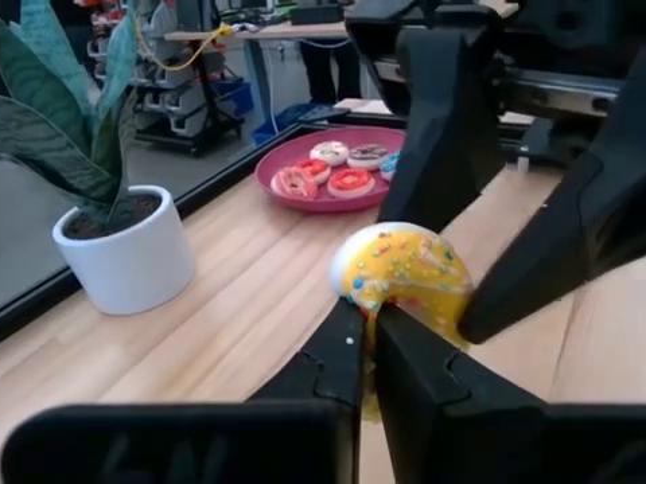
- the spot at pixel column 580, row 335 vs the spot at pixel column 49, row 218 nearer camera: The spot at pixel column 580, row 335.
- the spot at pixel column 218, row 90 range from camera: 334.6 centimeters.
- estimated depth of the spot at pixel column 271, row 338: 32.2 centimeters.
- nearer of the spot at pixel column 331, row 129 and the spot at pixel column 516, row 90: The spot at pixel column 516, row 90.
- the spot at pixel column 222, row 54 → the spot at pixel column 49, row 218 length: 169.2 centimeters.
